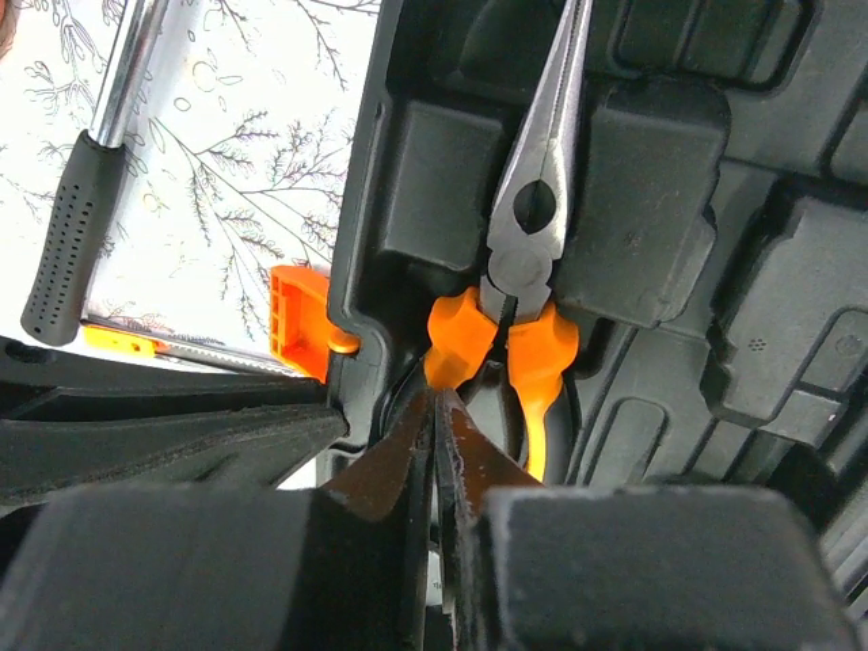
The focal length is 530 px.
Query: If you numbered the orange latch @ (305, 335) and the pliers @ (532, 210) from right to left, which would get number 1: the pliers @ (532, 210) or the orange latch @ (305, 335)?
Options: the pliers | the orange latch
Result: the pliers
Query: If the arms must not cross, with one working from the image's left and the other from its right, which object goes to the left arm, the orange latch @ (305, 335) or the pliers @ (532, 210)?
Options: the pliers | the orange latch
Result: the orange latch
Query: Suppose the lens is sharp at the distance of the pliers @ (532, 210). Is the orange latch @ (305, 335) blurry from being in front of the focus or behind the focus?
Options: behind the focus | in front of the focus
Result: behind the focus
Query: With a dark bar growing down from the image's top, would the orange latch @ (305, 335) stay uncovered longer than the pliers @ (532, 210)?
Options: yes | no
Result: yes
